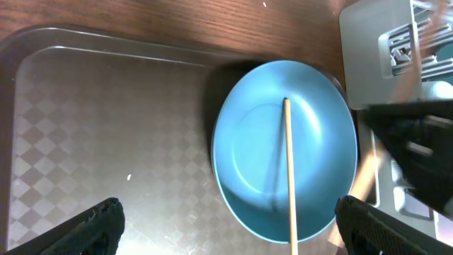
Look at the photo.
Estimate the left/right move needed to align the gripper with the small pale blue bowl at [249, 145]. Measure in cm.
right 2.7 cm
Is the brown tray at [112, 99] on the left or right of the gripper as seen in the photo?
left
Please report the distance between the lens and the small pale blue bowl at [249, 145]. Measure in cm.
approximately 28.6 cm
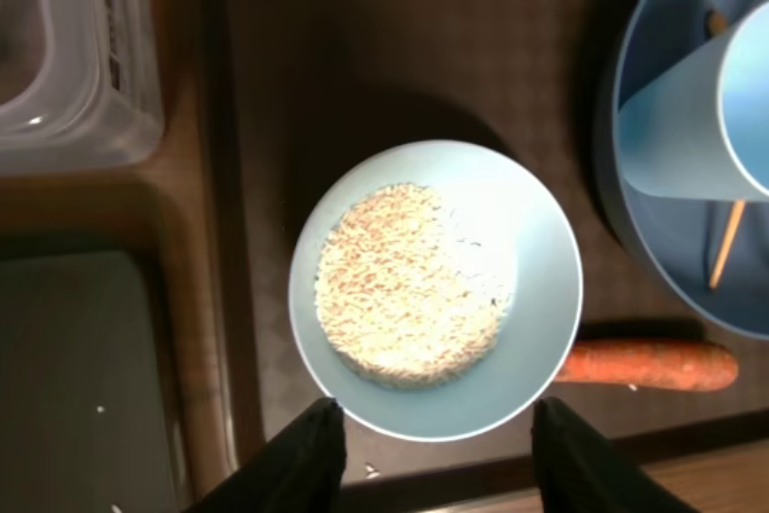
Estimate the left/right move needed to align the gripper with the bowl at [489, 187]. Measure in cm.
right 2.6 cm
Please report the distance between the lens and the bowl at [489, 187]. Measure in cm.
approximately 21.1 cm
